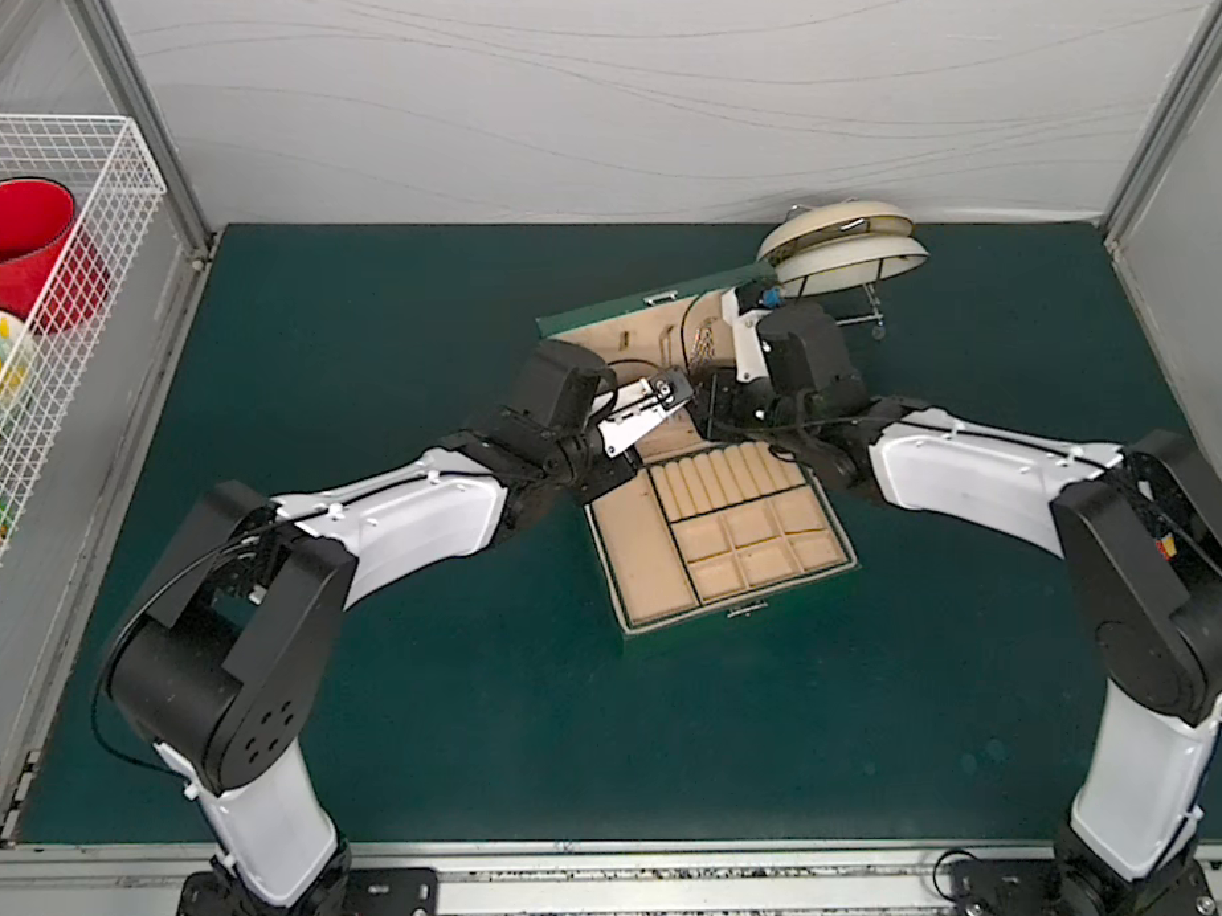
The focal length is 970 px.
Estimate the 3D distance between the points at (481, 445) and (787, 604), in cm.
34.2
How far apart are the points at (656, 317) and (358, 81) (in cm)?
46.6
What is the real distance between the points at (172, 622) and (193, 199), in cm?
84.7
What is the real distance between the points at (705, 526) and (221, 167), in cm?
73.4
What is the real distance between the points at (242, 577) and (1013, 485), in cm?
44.8
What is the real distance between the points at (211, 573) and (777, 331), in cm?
44.9
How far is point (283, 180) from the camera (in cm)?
119.6
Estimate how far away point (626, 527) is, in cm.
92.3
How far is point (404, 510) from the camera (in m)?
0.578
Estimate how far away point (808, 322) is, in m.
0.769
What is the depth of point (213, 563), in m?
0.492
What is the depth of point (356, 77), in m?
1.085
